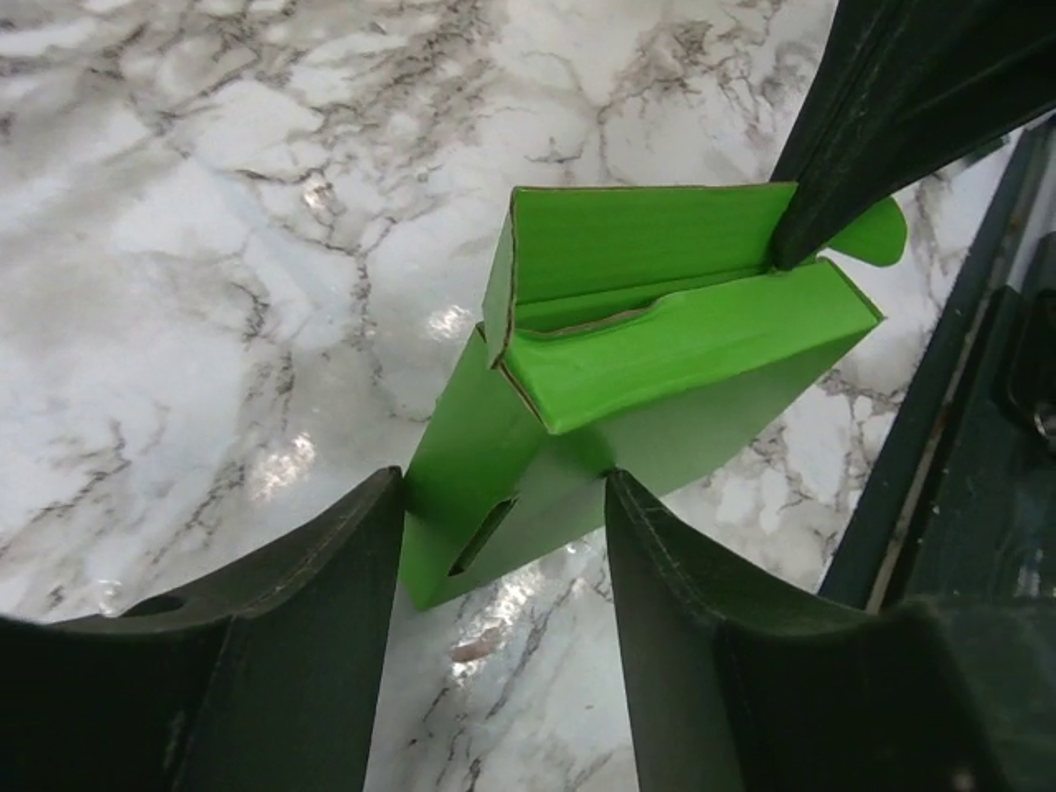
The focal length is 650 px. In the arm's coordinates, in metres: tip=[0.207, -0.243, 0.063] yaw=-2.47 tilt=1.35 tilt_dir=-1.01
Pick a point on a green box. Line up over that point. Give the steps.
Green box: at (636, 345)
Spot straight below the gripper: (504, 485)
Gap right in the image ≈ 0.009 m
Gap up in the image ≈ 0.017 m
Image right, in the arm's axes = (cos(yaw), sin(yaw)) = (cos(-2.47), sin(-2.47)) = (-0.783, -0.622)
Image up, in the arm's axes = (-sin(yaw), cos(yaw)) = (0.622, -0.783)
Move = gap right × image right + gap up × image up = 0.009 × (-0.783, -0.622) + 0.017 × (0.622, -0.783) = (0.004, -0.019) m
Goal = tip + move = (0.207, -0.243) + (0.004, -0.019) = (0.211, -0.262) m
Length of the move = √(0.004² + (-0.019)²) = 0.019 m
Already lined up (within 0.02 m)? 0.019 < 0.02, so yes
